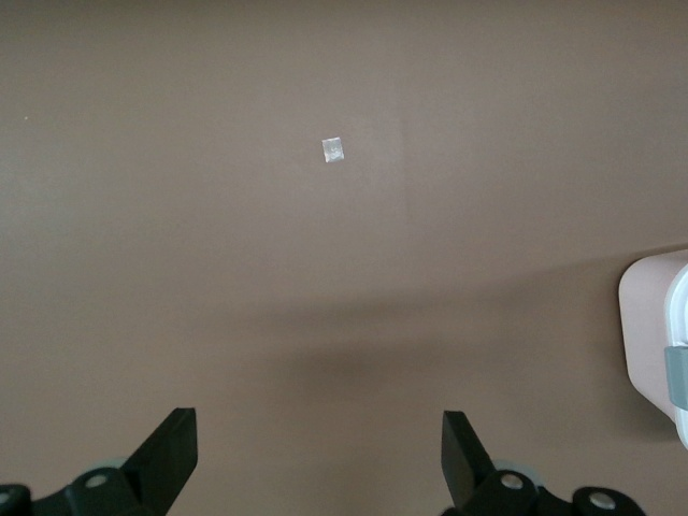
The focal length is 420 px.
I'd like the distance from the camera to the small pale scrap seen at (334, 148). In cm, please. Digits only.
54.0

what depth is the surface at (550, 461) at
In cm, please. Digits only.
59.3

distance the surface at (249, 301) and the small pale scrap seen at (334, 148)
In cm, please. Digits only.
23.6

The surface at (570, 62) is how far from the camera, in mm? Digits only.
513

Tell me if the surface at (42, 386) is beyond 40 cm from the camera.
yes

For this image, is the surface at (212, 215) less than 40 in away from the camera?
yes

